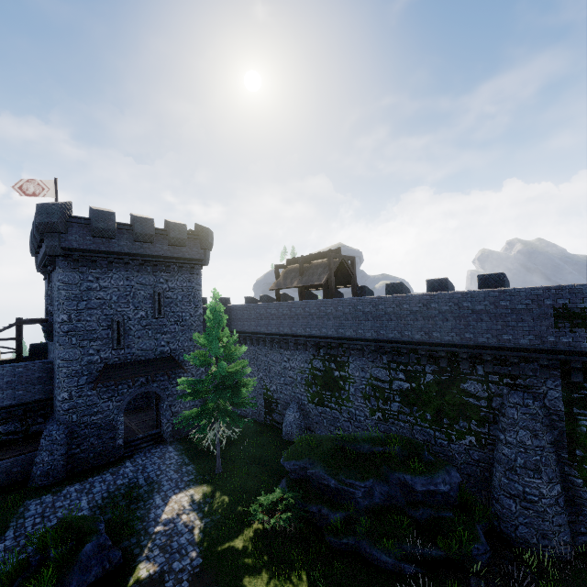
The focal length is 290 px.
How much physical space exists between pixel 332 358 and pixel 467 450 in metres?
9.04

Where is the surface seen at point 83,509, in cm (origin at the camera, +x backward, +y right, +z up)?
(-1484, -1064, -1092)

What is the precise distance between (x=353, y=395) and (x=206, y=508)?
10290mm

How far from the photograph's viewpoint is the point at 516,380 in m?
13.1

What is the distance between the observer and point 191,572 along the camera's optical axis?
10.8 meters

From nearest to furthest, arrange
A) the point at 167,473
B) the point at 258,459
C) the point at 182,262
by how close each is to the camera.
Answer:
1. the point at 167,473
2. the point at 258,459
3. the point at 182,262

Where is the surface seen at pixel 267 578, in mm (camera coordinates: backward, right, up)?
(-10609, -945, -10294)

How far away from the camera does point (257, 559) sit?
447 inches

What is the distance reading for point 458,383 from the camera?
48.5 feet

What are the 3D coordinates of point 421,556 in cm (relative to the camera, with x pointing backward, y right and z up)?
(-1083, 472, -969)

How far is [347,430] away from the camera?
19672 mm

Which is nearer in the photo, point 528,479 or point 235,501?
point 528,479

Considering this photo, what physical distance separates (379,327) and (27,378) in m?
23.4

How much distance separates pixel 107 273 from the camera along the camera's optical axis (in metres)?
20.7

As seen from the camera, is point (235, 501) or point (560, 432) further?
point (235, 501)

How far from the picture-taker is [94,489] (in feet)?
53.9

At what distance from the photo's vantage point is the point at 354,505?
12.4 m

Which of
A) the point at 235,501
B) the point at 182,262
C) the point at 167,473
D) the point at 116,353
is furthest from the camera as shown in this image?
the point at 182,262

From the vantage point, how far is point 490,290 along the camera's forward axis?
13.4m

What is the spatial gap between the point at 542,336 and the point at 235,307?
75.4 ft

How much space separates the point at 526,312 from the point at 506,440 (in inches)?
220

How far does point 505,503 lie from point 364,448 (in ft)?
19.0
